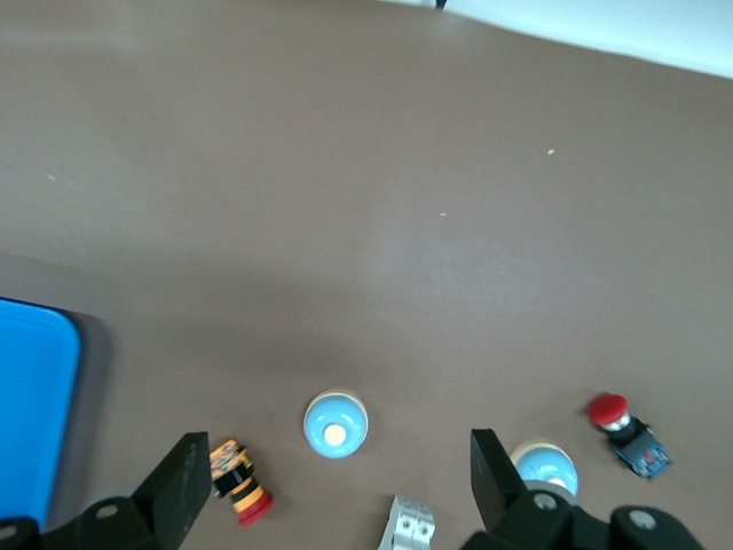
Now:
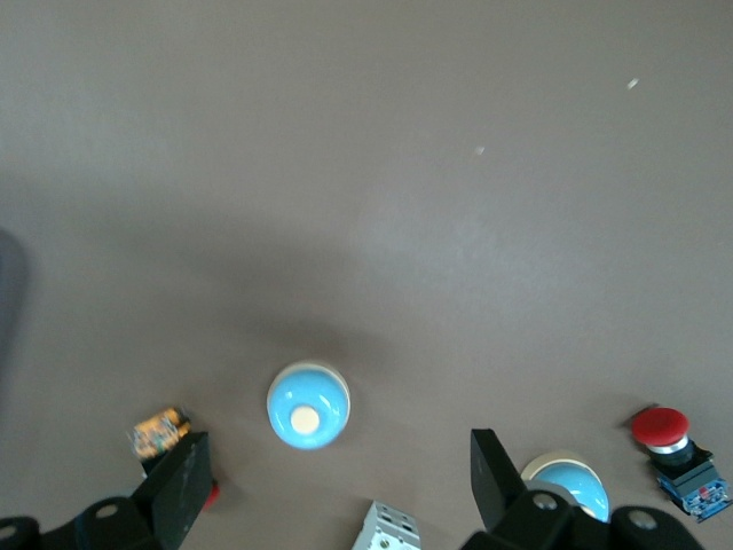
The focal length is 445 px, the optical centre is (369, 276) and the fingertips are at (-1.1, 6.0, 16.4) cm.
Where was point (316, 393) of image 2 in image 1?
[341, 414]
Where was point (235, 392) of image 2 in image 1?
[278, 420]
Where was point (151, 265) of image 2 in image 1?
[203, 327]
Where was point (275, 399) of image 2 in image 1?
[310, 422]
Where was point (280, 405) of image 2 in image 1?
[314, 426]
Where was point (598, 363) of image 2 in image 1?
[556, 366]
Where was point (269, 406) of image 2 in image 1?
[306, 428]
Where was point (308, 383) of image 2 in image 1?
[334, 406]
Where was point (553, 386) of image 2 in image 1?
[523, 388]
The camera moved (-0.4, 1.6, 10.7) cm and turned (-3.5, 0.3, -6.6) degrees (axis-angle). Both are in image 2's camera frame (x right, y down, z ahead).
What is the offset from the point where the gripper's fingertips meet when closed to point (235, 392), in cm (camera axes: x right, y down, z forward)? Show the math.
Same point in image 1: (278, 420)
Lens distortion: small
Corrected for the turn = (278, 420) rotated by (3.5, -0.3, 6.6) degrees = (263, 379)
Parallax in x = 263 - 235 = 28 px
Pixels from centre = 263 - 369 = -106 px
Depth = (focal length * move right - pixels from centre * move ahead) / parallax = (445 * (-0.4) - (-106) * 10.7) / 28 = (-178 - (-1134.2)) / 28 = 956.2 / 28 = 34.1 cm
Right of the camera = (x - centre x) * depth / focal length = (235 - 369) * 34.1 / 445 = -10.3 cm
Down from the camera = (y - centre y) * depth / focal length = (392 - 276) * 34.1 / 445 = 8.9 cm
From the fingertips = (right, down, depth) - fingertips = (-10.3, 8.9, 34.1) - (-1.1, 6.0, 16.4) = (-9.2, 2.9, 17.7) cm
Would the fingertips close on that exact spot? no
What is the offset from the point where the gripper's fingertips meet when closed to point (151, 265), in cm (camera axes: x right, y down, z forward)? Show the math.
Same point in image 1: (203, 327)
Lens distortion: small
Corrected for the turn = (203, 327) rotated by (3.5, -0.3, 6.6) degrees = (198, 280)
Parallax in x = 198 - 151 = 47 px
Pixels from centre = 198 - 369 = -171 px
Depth = (focal length * move right - pixels from centre * move ahead) / parallax = (445 * (-0.4) - (-171) * 10.7) / 47 = (-178 - (-1829.7)) / 47 = 1651.7 / 47 = 35.1 cm
Right of the camera = (x - centre x) * depth / focal length = (151 - 369) * 35.1 / 445 = -17.2 cm
Down from the camera = (y - centre y) * depth / focal length = (265 - 276) * 35.1 / 445 = -0.9 cm
From the fingertips = (right, down, depth) - fingertips = (-17.2, -0.9, 35.1) - (-1.1, 6.0, 16.4) = (-16.1, -6.9, 18.7) cm
Would the fingertips close on that exact spot? no
